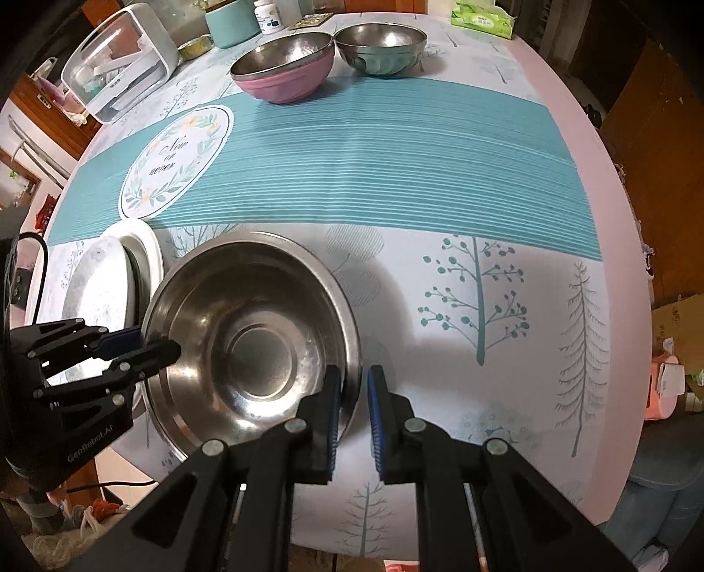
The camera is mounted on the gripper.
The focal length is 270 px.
Work out how far the tabletop at 396,185 is from the camera's viewpoint. Tell me briefly.
Answer: Depth: 19.9 cm.
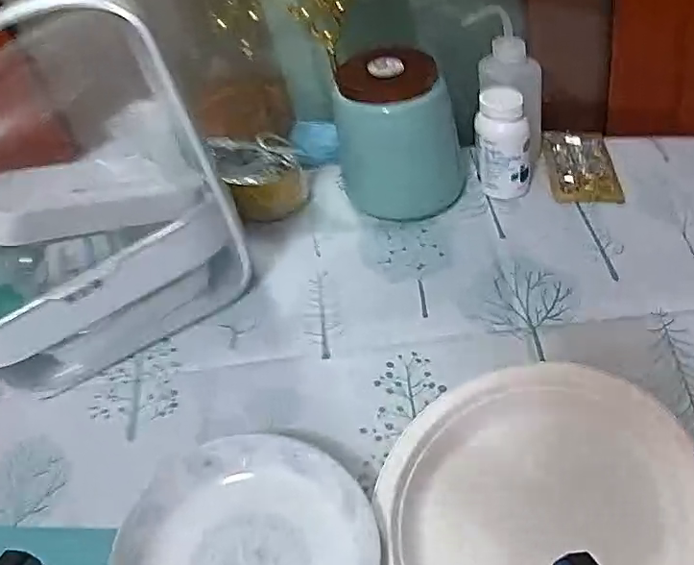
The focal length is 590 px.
Work out how far the teal canister at 395,138 is from the camera's viewpoint. Tell me briefly.
Answer: Depth: 46.8 cm.
